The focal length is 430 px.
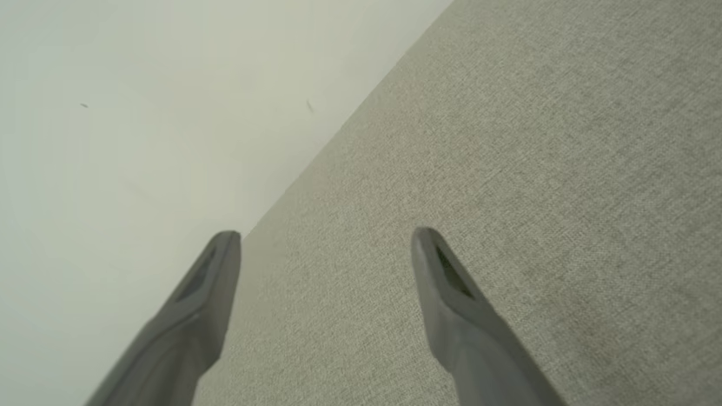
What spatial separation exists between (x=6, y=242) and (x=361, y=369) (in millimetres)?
767

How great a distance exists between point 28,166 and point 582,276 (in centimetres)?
75.1

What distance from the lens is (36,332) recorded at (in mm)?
805

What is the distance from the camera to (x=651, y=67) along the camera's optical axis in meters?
0.184

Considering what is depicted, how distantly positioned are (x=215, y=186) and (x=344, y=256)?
1.504ft

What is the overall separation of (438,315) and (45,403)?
1.206 metres

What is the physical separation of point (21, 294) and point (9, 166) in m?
0.283

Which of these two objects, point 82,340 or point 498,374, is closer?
point 498,374

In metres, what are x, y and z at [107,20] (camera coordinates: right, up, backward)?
(-0.321, 0.232, -0.534)

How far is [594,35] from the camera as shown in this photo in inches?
8.63

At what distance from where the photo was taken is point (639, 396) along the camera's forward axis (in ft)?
0.425

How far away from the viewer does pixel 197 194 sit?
2.242ft

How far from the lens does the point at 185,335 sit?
77 millimetres

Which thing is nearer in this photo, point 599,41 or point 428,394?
point 428,394

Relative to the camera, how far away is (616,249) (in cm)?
15.6

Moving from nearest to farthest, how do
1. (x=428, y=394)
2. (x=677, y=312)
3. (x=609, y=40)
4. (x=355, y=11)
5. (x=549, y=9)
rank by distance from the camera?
(x=677, y=312)
(x=428, y=394)
(x=609, y=40)
(x=549, y=9)
(x=355, y=11)

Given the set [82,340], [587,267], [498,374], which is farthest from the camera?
[82,340]

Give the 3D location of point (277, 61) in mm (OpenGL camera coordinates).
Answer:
(-114, 193, -590)

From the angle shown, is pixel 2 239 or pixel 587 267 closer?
pixel 587 267

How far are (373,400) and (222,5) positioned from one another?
519 mm

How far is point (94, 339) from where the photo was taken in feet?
2.732

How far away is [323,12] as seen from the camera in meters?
0.564

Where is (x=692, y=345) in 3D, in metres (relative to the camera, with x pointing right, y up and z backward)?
(0.099, -0.043, -0.127)
